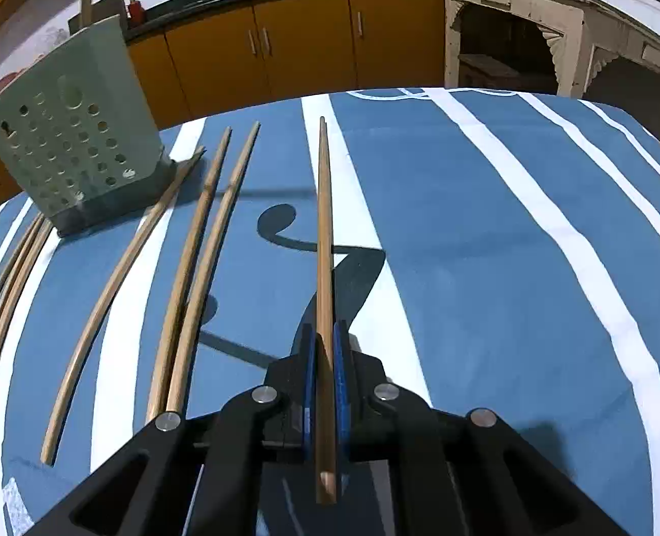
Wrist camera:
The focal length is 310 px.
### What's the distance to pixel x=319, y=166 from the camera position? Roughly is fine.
211 mm

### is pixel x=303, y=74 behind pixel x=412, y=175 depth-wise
yes

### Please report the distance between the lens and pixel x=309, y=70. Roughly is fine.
1138 mm

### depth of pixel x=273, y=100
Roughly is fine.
1233 mm

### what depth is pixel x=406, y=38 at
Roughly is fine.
1043 mm

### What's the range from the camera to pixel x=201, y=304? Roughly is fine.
150 mm

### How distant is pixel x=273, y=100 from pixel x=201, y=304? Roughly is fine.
1335 mm

